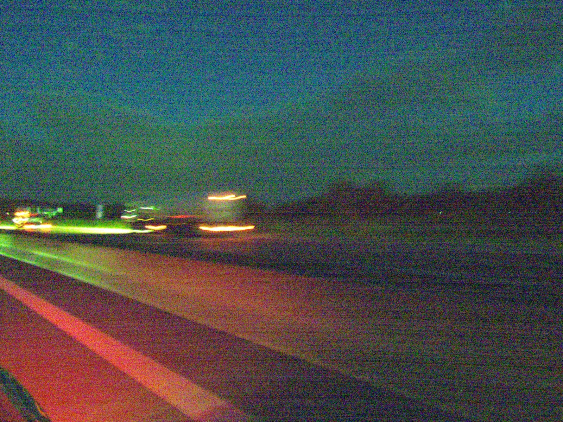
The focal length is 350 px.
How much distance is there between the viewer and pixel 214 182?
23.5 m

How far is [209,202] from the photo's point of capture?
2497cm

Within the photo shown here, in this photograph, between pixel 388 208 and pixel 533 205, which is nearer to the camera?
pixel 533 205

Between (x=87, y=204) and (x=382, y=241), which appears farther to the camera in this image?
(x=87, y=204)

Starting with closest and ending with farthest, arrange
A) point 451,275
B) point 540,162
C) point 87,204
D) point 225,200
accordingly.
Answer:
1. point 451,275
2. point 225,200
3. point 540,162
4. point 87,204

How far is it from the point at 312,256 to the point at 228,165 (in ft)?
38.7

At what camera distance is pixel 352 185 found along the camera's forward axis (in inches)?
1483

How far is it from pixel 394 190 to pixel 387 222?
9.06m

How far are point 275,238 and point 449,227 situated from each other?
1199 cm

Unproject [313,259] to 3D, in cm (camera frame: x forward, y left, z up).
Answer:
(1291, -119, -174)

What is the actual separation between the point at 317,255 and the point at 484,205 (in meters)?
18.4

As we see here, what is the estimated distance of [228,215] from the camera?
23.4m

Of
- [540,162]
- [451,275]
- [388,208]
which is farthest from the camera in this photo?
[388,208]

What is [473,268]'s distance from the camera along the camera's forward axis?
10216mm

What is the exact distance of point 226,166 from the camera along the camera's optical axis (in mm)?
23478

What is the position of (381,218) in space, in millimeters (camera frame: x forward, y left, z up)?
(28299, -8140, -560)

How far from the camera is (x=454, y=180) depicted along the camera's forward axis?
3078cm

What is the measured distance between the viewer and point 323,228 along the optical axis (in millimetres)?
30462

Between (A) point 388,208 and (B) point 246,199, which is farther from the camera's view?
(A) point 388,208

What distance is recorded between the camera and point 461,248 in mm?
16394

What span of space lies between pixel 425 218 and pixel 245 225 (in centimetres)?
1356

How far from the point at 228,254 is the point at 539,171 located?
959 inches

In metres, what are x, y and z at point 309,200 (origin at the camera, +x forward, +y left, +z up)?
(42.38, -3.35, 1.27)
